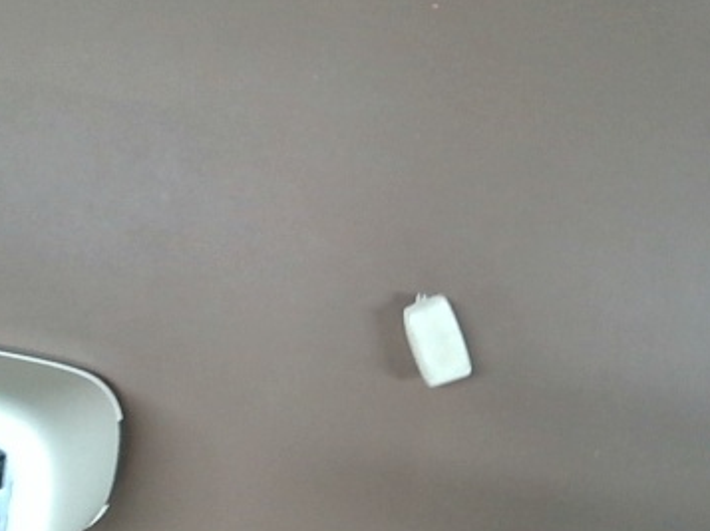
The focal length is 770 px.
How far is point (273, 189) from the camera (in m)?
0.604
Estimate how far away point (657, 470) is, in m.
0.597
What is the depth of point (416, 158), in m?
0.594
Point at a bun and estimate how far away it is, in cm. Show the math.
Position in the image: (436, 343)
Edges: (420, 293), (449, 382)
Size in the image = √((449 − 420)² + (382 − 293)²) = 94 px
True size ≈ 6.9 cm
Depth = focal length × true size ÷ size in the image = 770 × 6.9 ÷ 94 = 56.5 cm
